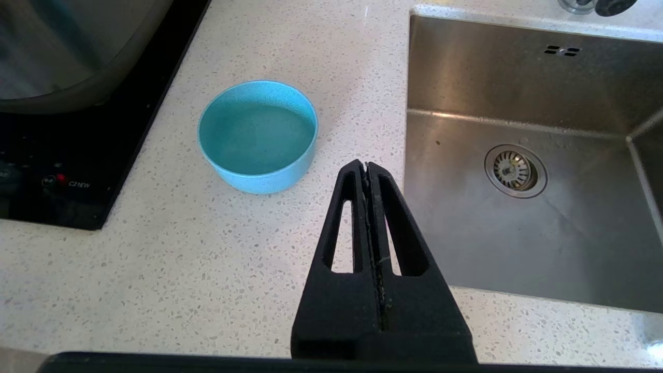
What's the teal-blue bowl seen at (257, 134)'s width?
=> About 4.9 inches, judging by the image.
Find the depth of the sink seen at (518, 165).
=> Maybe 20.0 inches.
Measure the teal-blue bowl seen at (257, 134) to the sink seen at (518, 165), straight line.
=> About 15.4 inches apart.
